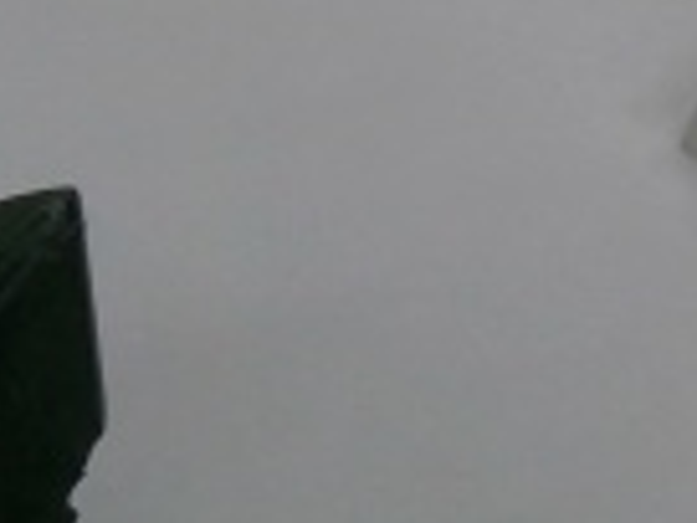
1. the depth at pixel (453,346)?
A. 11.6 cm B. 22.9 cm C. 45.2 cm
B.
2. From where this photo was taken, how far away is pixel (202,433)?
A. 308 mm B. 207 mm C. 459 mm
B.
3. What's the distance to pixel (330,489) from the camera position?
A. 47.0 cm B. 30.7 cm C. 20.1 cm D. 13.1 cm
C.
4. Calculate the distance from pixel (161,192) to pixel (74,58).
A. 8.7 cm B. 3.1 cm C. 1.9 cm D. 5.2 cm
D.
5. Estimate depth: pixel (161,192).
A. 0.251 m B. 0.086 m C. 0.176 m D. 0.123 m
A.
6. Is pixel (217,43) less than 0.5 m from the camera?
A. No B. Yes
B.
